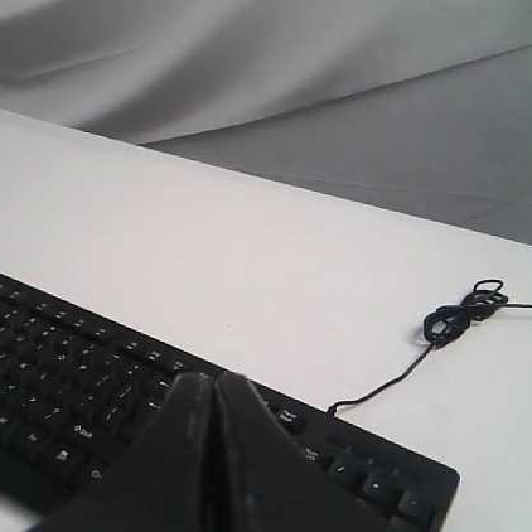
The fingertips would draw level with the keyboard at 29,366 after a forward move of 10 inches.
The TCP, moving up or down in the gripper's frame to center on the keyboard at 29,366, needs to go 5 inches down.
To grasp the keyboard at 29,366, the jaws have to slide left.
